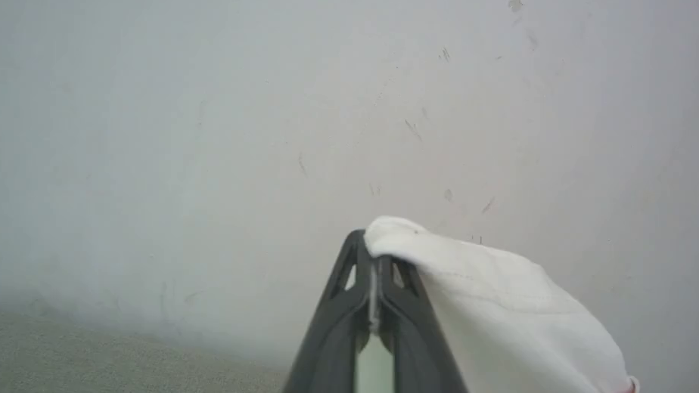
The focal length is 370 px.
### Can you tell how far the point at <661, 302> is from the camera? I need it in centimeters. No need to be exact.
~59 centimeters

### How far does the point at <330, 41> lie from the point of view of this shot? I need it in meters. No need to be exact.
~0.42 meters

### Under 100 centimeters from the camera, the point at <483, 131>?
Yes

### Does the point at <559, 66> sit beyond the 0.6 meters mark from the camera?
No

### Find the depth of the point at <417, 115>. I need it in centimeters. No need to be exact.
~46 centimeters

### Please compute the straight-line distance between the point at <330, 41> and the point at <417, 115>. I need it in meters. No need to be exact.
~0.13 meters

